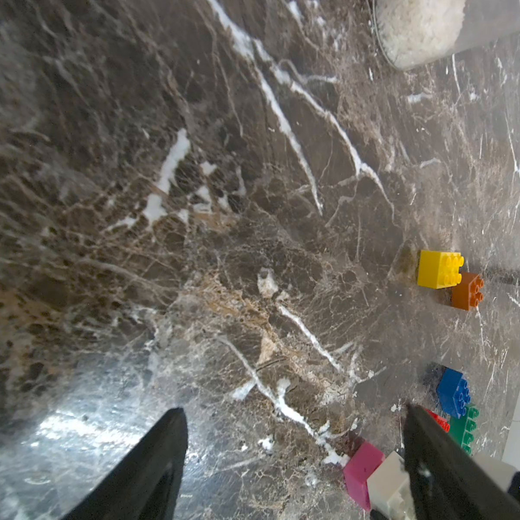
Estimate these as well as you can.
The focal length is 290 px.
Q: What depth does the camera see the heart seen at (360, 472) at?
A: 8.9 in B: 2.8 in C: 5.0 in
A: A: 8.9 in
Q: How far left/right must the TCP travel to sit in line with the heart seen at (360, 472)?
A: right 2.1 in B: left 2.1 in
A: A: right 2.1 in
Q: In the wrist-mounted camera's frame, is an up or a down shift needed to point at the heart seen at (360, 472)?
A: up B: down
A: B: down
